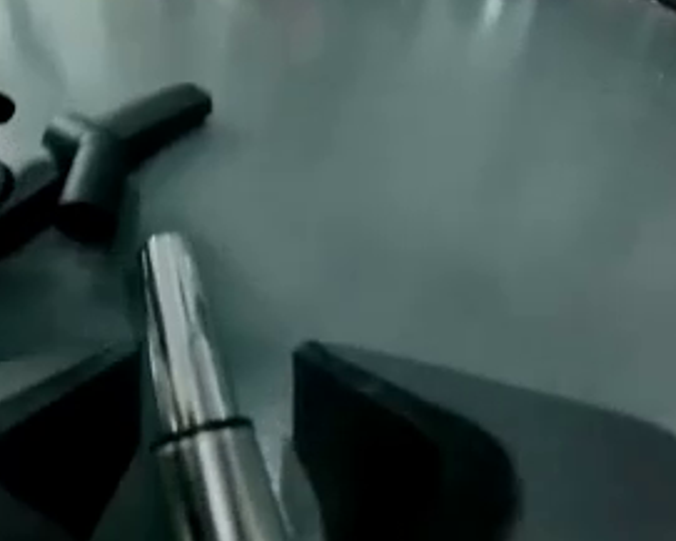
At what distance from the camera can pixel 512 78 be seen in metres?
0.51

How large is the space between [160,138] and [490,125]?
35.7cm

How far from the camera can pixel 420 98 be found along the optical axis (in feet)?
1.41

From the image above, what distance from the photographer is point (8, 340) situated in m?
0.18

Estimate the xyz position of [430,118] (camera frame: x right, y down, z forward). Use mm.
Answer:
(108, -160, 403)

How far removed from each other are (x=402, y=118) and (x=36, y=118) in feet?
1.38

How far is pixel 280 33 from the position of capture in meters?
0.50

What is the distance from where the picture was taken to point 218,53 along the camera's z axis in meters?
0.44

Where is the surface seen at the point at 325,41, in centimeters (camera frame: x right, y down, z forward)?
(-0.2, -33.7, 50.0)

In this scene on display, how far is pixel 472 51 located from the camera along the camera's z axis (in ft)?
1.81

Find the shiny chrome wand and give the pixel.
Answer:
(200,472)

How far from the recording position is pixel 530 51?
0.59 metres

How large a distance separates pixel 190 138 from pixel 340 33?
35.8 cm

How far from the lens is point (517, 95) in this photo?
0.47 metres

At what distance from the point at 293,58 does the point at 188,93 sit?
0.20 metres
